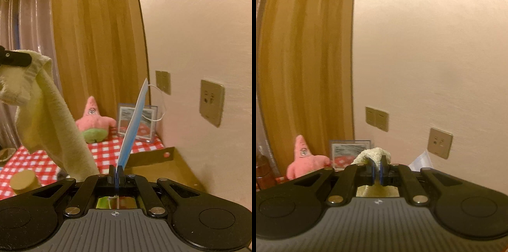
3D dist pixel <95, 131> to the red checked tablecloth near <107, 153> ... 12.9 cm
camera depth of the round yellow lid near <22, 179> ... 31.8 cm
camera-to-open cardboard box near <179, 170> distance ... 48.7 cm
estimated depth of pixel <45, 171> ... 55.6 cm
